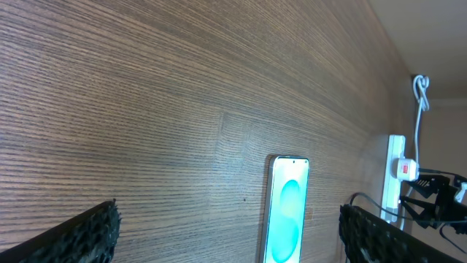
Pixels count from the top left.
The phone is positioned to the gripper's right.
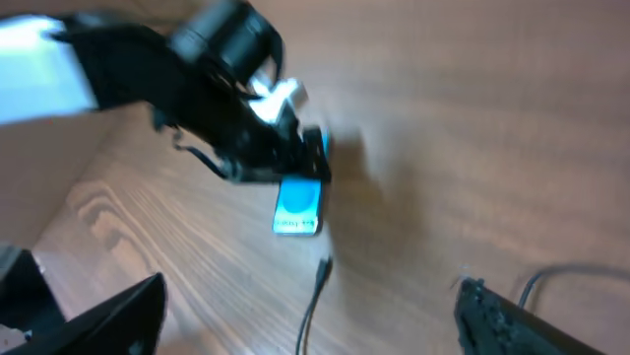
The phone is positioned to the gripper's left.
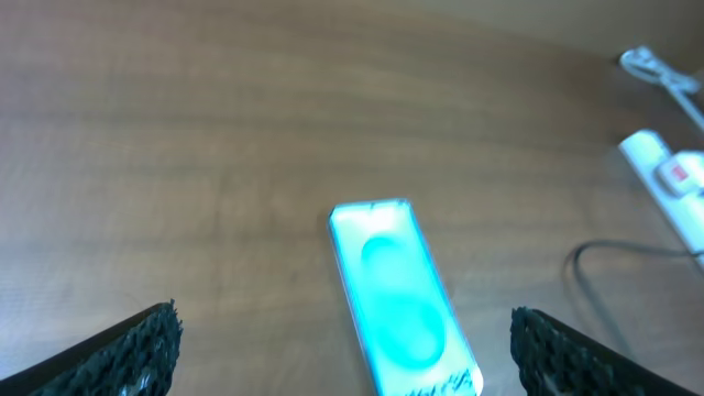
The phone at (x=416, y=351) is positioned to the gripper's right.
